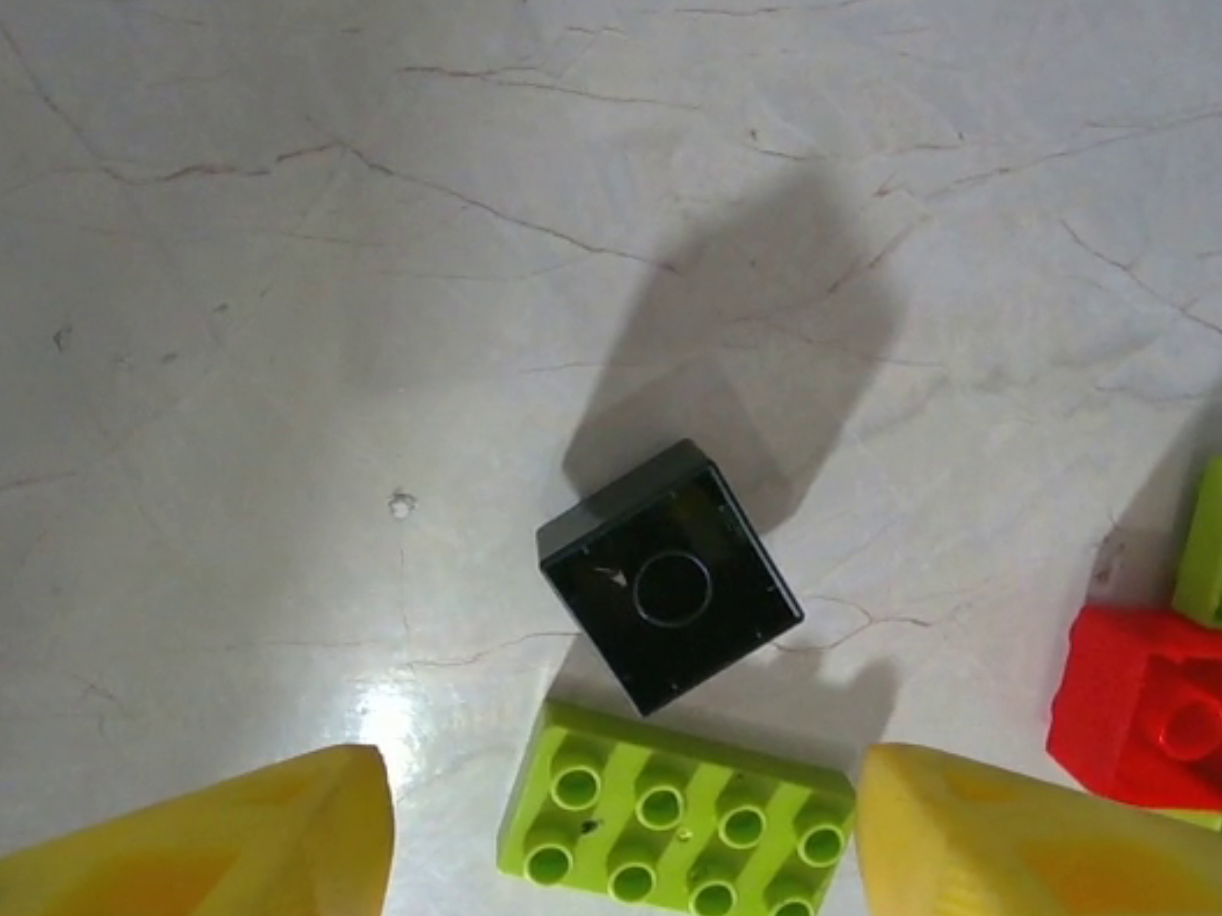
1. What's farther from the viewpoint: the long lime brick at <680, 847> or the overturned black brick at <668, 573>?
The long lime brick.
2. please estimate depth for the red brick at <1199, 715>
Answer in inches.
6.5 in.
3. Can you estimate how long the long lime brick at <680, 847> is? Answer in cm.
6.1 cm.
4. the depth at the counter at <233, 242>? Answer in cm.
14.8 cm.
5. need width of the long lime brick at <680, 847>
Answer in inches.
1.3 in.
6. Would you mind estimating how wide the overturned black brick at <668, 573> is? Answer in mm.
30 mm.
